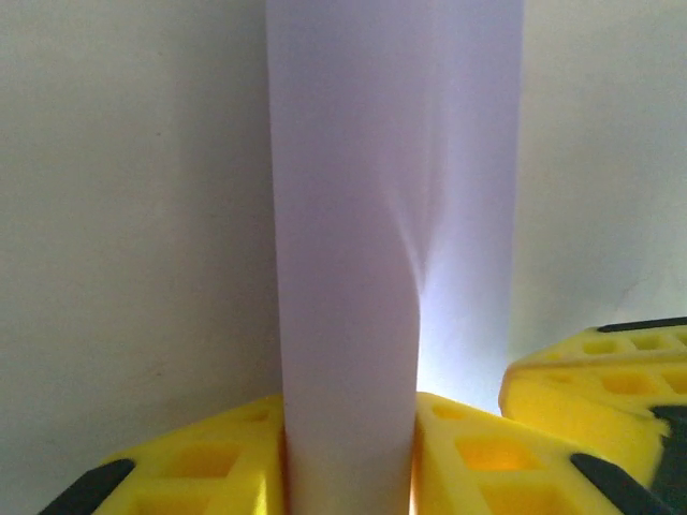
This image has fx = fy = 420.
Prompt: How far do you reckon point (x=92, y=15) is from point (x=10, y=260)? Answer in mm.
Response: roughly 42 millimeters

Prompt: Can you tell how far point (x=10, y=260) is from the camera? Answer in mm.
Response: roughly 69 millimeters

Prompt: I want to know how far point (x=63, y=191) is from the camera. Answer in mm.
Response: roughly 71 millimeters

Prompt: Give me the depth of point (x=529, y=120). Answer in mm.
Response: roughly 131 millimeters

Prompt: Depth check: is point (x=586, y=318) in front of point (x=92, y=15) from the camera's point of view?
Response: no

